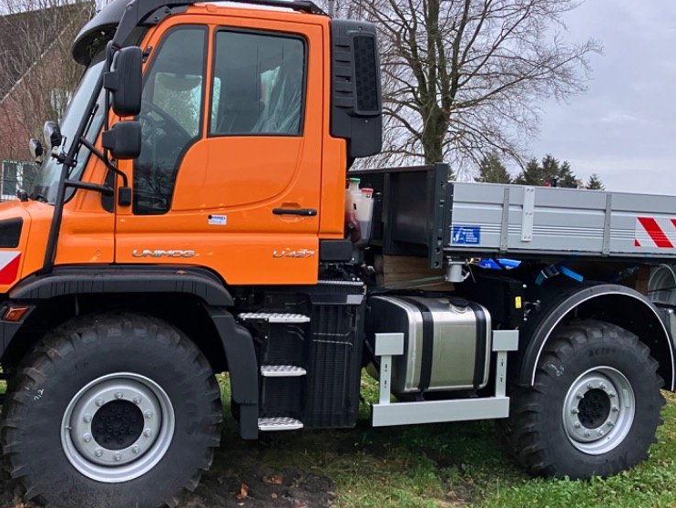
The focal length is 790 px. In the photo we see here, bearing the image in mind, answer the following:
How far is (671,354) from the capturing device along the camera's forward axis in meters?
5.83

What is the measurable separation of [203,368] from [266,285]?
2.08 feet

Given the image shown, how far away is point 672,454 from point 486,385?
5.97 ft

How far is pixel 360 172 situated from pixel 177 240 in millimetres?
1802

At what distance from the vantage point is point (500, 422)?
5610 mm

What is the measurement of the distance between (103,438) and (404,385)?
1881 mm

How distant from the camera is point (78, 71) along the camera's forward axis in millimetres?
11279

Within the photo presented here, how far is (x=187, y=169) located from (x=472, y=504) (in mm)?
2722

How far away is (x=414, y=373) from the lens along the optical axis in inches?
199

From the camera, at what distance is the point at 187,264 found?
4432mm

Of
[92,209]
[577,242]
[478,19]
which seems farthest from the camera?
[478,19]

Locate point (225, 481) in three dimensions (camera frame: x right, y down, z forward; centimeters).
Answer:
(-72, 146, 506)

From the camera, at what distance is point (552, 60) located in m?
19.3

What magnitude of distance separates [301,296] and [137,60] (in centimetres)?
170

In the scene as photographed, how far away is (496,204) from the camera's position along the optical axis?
16.5ft

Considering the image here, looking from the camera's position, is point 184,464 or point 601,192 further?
point 601,192

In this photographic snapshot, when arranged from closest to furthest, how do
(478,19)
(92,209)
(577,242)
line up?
1. (92,209)
2. (577,242)
3. (478,19)

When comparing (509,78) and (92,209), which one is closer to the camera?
(92,209)

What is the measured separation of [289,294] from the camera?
15.6 ft

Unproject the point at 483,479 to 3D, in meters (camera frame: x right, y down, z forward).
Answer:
(0.99, 1.54, 5.48)

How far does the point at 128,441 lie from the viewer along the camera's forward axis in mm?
4337

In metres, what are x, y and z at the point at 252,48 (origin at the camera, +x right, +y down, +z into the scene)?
(-0.49, -1.19, 4.55)
